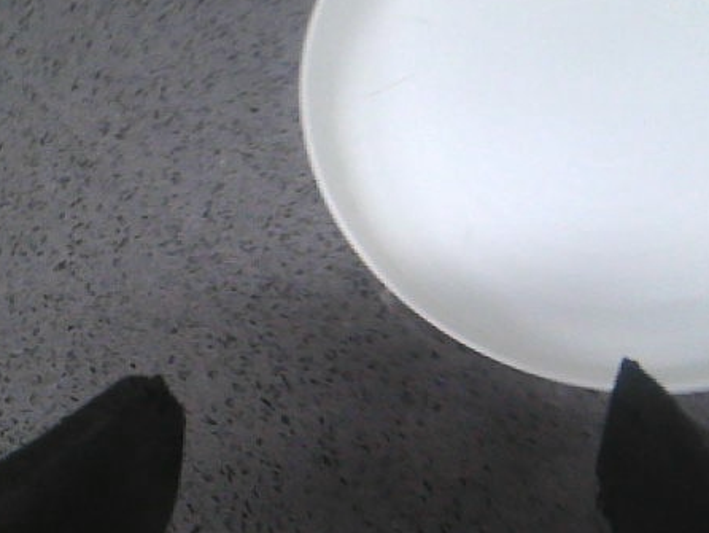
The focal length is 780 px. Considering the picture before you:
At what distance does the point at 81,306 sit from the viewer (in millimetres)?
248

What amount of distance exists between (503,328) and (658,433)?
12.1 centimetres

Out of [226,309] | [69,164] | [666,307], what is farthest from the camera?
[69,164]

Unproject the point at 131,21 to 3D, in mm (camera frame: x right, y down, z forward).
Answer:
(-79, -87, 281)

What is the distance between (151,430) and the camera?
0.347 feet

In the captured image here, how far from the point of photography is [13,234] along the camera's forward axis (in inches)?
10.26

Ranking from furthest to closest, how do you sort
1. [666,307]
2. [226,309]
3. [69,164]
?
[69,164] > [226,309] > [666,307]

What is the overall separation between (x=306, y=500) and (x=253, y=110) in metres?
0.126

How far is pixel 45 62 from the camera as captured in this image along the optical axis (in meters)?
0.281

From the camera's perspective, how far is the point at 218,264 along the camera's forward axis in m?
0.245

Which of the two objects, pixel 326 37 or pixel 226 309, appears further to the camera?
pixel 326 37

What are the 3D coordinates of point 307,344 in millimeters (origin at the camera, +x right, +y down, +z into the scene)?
(-14, 23, 232)

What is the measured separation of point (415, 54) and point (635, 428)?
18.1 centimetres

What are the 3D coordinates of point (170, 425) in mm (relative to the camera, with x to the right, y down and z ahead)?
(-26, 22, 111)

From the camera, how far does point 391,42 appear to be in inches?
10.29

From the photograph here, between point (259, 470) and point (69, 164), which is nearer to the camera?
point (259, 470)

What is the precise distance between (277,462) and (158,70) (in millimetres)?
140

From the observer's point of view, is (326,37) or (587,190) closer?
(587,190)

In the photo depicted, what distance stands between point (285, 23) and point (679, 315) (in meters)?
0.161

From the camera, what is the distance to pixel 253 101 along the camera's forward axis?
0.862ft

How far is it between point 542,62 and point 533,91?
0.011 meters

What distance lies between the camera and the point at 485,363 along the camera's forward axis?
222 millimetres

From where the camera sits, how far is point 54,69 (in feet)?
0.918
